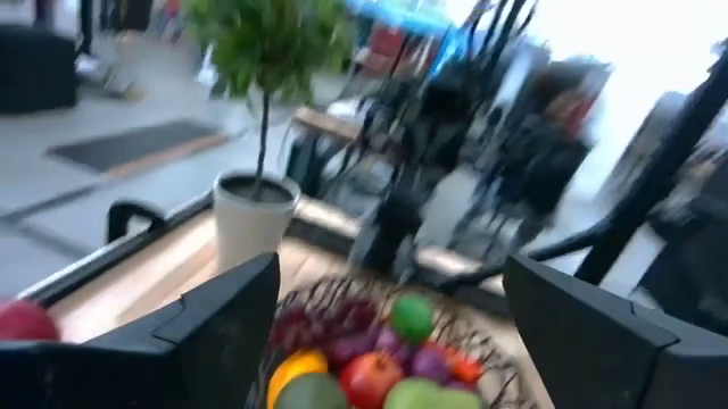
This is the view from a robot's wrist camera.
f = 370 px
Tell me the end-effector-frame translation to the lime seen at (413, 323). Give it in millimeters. 48 right / 242 down / 292 forward
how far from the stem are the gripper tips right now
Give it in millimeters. 416
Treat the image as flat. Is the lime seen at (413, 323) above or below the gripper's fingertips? Below.
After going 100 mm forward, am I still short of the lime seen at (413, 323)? Yes.
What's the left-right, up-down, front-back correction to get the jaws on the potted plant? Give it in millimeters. 114 left / 94 up / 364 forward
